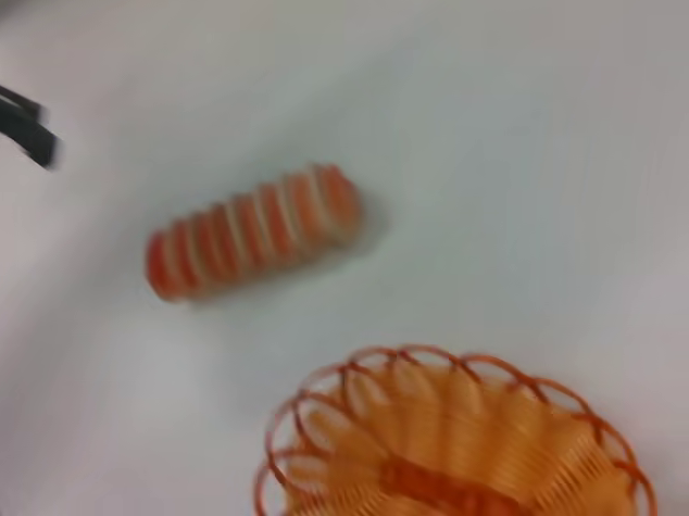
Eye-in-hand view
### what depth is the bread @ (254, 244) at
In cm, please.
about 40.7 cm

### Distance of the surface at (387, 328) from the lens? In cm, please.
about 38.6 cm

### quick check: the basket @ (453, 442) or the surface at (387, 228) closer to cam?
the basket @ (453, 442)

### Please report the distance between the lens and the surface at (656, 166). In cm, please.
about 36.9 cm

